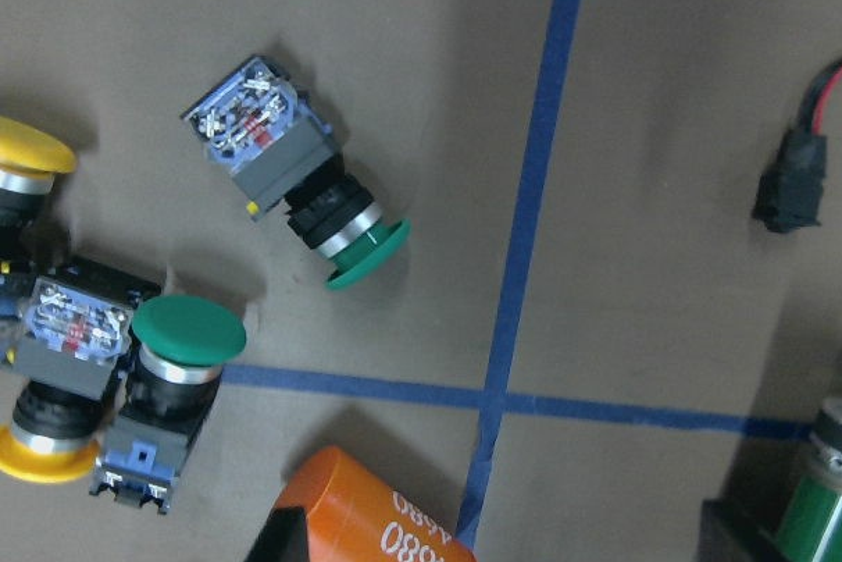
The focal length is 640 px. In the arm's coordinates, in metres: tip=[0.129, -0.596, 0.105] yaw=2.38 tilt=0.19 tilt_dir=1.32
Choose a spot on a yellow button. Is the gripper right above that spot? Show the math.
Yellow button: pixel (25, 146)
Going straight down, the gripper lands at: (453, 348)
Gap right in the image ≈ -0.139 m
Gap up in the image ≈ 0.088 m
Image right, in the arm's axes = (cos(yaw), sin(yaw)) = (cos(2.38), sin(2.38)) = (-0.724, 0.690)
Image up, in the arm's axes = (-sin(yaw), cos(yaw)) = (-0.690, -0.724)
Move = gap right × image right + gap up × image up = -0.139 × (-0.724, 0.690) + 0.088 × (-0.690, -0.724) = (0.040, -0.160) m
Goal = tip + move = (0.129, -0.596) + (0.040, -0.160) = (0.169, -0.756) m
Length of the move = √(0.040² + (-0.160)²) = 0.165 m
Lined up (within 0.02 m)? 0.165 ≥ 0.02, so no
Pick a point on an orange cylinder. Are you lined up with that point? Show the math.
Orange cylinder: pixel (378, 552)
Going straight down, the gripper lands at: (453, 348)
Gap right in the image ≈ -0.034 m
Gap up in the image ≈ -0.071 m
Image right, in the arm's axes = (cos(yaw), sin(yaw)) = (cos(2.38), sin(2.38)) = (-0.724, 0.690)
Image up, in the arm's axes = (-sin(yaw), cos(yaw)) = (-0.690, -0.724)
Move = gap right × image right + gap up × image up = -0.034 × (-0.724, 0.690) + (-0.071) × (-0.690, -0.724) = (0.074, 0.028) m
Goal = tip + move = (0.129, -0.596) + (0.074, 0.028) = (0.203, -0.568) m
Length of the move = √(0.074² + 0.028²) = 0.079 m
Lined up (within 0.02 m)? 0.079 ≥ 0.02, so no
